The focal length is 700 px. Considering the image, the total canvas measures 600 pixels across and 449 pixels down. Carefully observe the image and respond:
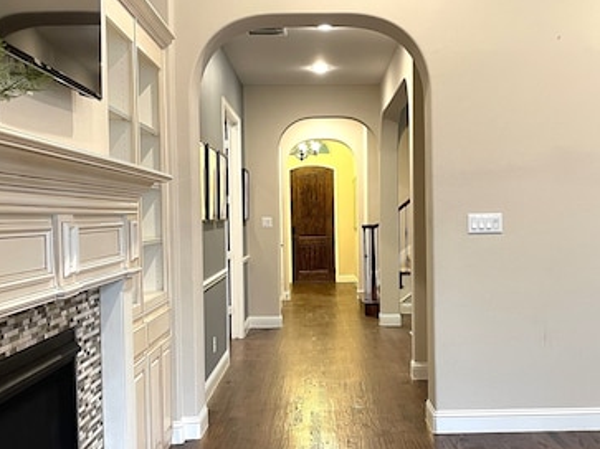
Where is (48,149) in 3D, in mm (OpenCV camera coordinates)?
(-522, -156, 1506)

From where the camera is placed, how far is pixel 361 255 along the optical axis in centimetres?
984

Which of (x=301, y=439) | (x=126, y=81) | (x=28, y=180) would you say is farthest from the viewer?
(x=301, y=439)

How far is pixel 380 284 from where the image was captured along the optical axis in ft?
27.0

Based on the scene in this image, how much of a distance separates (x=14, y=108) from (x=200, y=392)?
2.50 m

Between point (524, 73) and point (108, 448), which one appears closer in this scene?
point (108, 448)

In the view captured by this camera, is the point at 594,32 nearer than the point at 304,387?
Yes

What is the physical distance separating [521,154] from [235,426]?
7.45 feet

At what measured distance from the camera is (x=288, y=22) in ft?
13.1

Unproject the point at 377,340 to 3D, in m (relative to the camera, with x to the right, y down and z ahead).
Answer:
(0.78, 1.17, 6.97)

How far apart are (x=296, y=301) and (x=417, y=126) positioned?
20.1 feet

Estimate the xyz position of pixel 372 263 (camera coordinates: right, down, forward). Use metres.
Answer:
(0.95, 0.51, 9.10)

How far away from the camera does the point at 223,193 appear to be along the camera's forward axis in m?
5.93

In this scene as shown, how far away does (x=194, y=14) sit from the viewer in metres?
3.91

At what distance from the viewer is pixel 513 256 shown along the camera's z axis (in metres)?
3.82

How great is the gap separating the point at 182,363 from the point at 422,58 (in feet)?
7.04

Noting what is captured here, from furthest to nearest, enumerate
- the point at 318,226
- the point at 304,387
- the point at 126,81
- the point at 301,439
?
the point at 318,226 > the point at 304,387 > the point at 301,439 > the point at 126,81

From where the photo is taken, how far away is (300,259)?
46.0 feet

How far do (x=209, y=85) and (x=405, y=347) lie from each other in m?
2.98

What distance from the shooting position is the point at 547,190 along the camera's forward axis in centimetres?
383

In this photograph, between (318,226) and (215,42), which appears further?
(318,226)

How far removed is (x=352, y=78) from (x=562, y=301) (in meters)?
4.74

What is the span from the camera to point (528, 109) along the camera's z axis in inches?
151
